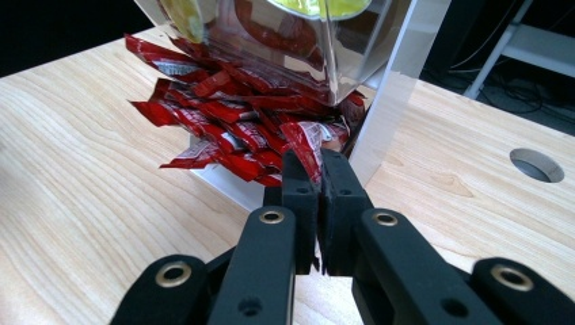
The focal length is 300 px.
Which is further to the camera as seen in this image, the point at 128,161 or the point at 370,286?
the point at 128,161

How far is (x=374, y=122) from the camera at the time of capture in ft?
0.563

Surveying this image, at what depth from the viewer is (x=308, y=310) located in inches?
7.57

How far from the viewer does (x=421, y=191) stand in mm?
269

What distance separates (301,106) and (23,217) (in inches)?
9.55

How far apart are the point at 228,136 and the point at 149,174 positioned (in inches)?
5.41

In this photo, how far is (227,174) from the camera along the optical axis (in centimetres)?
26.7

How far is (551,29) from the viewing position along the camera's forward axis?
145.8cm

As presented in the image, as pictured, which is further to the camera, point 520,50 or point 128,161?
point 520,50

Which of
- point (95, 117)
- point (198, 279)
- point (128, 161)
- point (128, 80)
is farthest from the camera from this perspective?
point (128, 80)

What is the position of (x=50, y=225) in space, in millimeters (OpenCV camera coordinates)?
(-182, 49, 225)

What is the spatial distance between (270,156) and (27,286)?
186 mm

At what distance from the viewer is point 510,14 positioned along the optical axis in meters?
1.431

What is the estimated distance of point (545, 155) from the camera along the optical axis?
316mm

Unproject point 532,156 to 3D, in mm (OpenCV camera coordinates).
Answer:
(271, -6, 323)

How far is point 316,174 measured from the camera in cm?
9.5

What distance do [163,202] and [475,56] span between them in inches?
75.73

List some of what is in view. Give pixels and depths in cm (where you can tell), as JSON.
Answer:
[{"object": "wooden table", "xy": [82, 190], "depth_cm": 24.9}, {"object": "white box", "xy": [400, 88]}]
